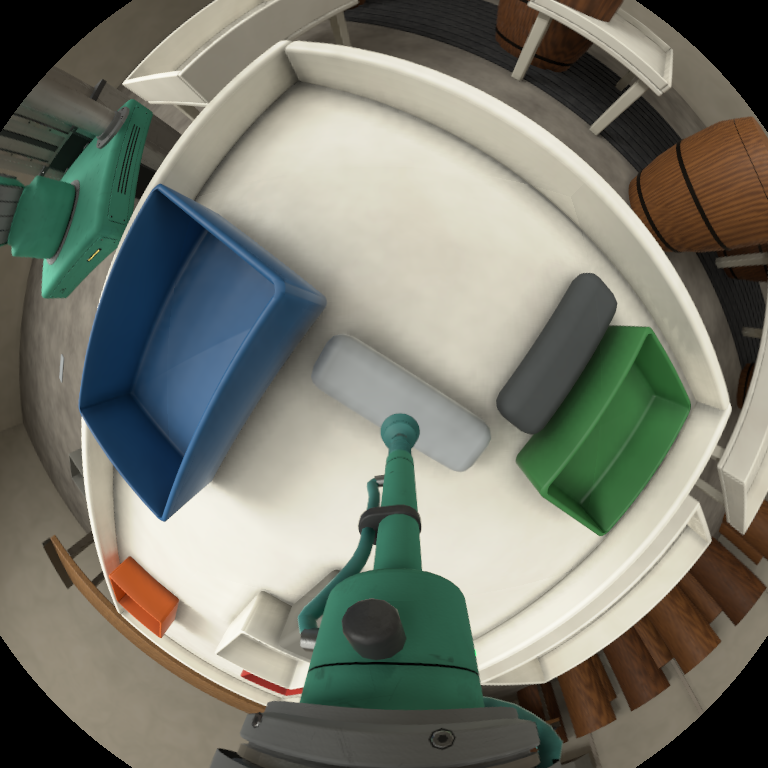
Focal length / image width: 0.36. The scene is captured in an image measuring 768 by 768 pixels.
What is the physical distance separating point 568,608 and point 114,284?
887mm

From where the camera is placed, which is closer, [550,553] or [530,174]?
[530,174]

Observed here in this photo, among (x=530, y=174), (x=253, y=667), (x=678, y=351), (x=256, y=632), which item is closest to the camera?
(x=530, y=174)

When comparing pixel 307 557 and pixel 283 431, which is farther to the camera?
pixel 307 557

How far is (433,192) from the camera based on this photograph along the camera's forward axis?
0.928 feet

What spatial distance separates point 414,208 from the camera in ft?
0.949

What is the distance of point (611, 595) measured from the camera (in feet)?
1.870

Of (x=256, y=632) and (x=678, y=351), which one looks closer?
(x=678, y=351)

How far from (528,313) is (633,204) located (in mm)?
1557

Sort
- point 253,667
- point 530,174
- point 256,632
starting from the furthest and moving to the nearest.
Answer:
point 253,667 → point 256,632 → point 530,174

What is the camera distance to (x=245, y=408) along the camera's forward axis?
30.8 cm

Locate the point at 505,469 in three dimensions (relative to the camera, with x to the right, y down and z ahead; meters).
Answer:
(0.169, 0.119, 0.346)

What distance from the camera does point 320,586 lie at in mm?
378

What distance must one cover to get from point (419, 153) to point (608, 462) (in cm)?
53.1

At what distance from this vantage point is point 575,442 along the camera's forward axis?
0.247 m

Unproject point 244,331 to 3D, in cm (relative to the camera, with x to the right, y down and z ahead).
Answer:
(-18.1, -6.8, 32.4)

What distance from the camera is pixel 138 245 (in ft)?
0.690

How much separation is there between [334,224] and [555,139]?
28.8cm

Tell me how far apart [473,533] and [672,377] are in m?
0.373

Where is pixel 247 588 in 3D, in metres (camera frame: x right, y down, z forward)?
(-0.302, 0.453, 0.442)

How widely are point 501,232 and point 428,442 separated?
0.887 ft

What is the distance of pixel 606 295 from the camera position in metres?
0.245

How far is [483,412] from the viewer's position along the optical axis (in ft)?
1.091
